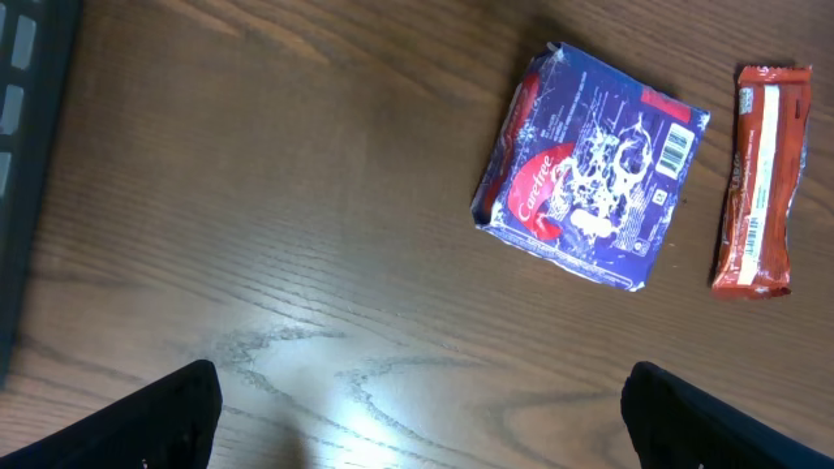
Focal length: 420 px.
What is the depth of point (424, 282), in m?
0.316
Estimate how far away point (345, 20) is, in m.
0.290
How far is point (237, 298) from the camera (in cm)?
30.1
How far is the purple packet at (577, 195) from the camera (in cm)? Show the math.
True size ≈ 12.5 cm
Edges: (551, 261), (625, 76)
Size in the image = √((625 - 551)² + (261 - 76)²) = 199 px
Distance = focal length · true size / size in the image = 420 · 12.5 / 199 = 26.4 cm
